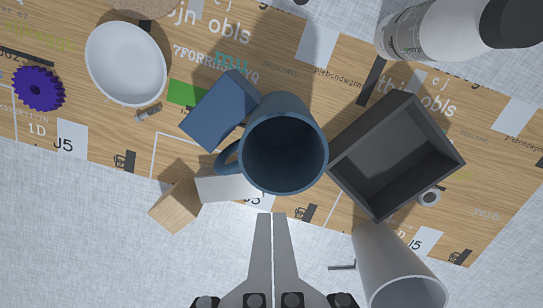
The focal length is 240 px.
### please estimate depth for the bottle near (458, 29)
The depth is 138mm.

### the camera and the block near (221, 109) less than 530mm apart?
Yes.

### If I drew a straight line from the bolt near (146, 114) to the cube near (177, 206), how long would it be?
It comes to 111mm.

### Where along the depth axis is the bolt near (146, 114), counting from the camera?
268mm from the camera.

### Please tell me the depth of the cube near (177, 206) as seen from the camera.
About 274mm from the camera.

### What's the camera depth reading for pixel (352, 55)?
The depth is 249mm.

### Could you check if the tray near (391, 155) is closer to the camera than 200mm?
No.

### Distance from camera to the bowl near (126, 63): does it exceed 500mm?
No.

